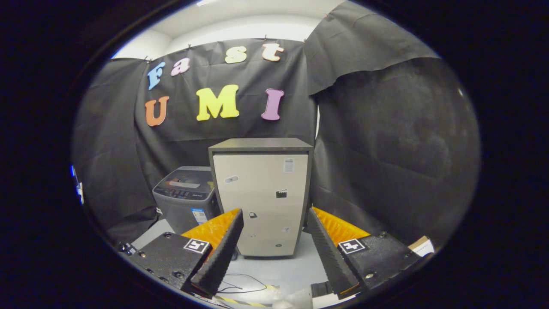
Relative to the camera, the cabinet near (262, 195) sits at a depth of 0.508 m.
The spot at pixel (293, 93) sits 1.024 m from the camera.
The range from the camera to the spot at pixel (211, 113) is 0.975 m.
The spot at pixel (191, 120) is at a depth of 0.959 m.
